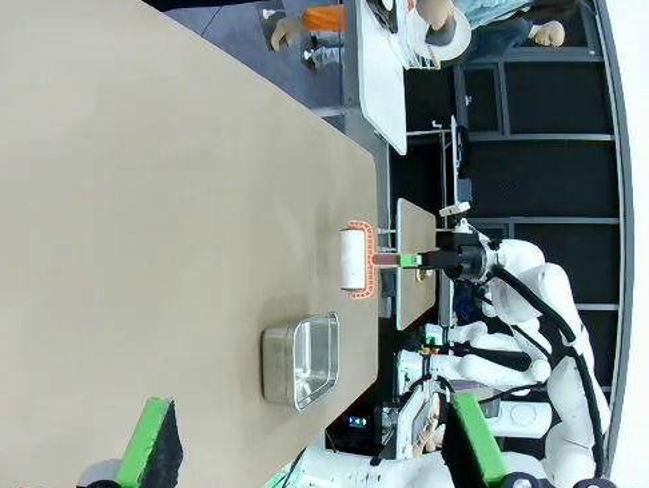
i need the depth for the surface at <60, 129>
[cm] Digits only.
34.0
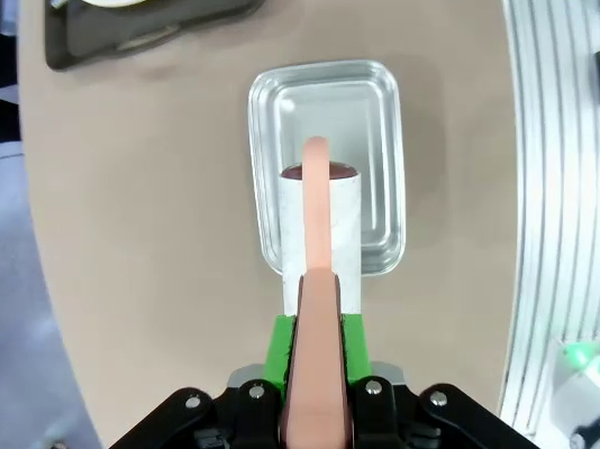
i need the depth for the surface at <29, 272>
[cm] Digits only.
153.4
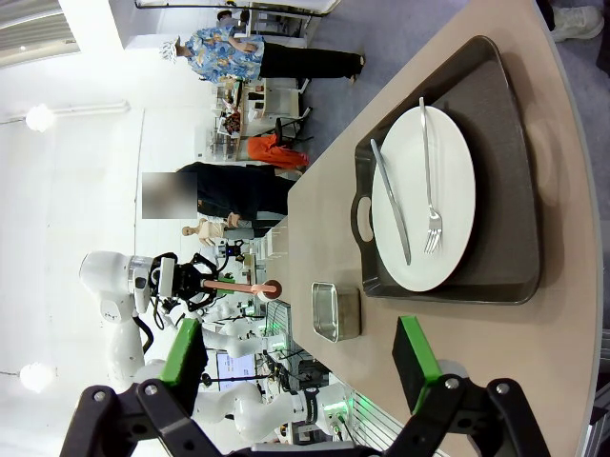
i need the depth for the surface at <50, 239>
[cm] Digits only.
357.1
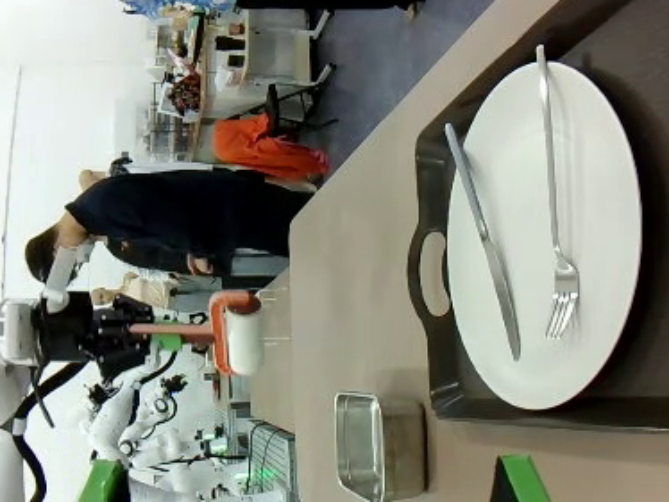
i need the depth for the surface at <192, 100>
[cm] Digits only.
410.5
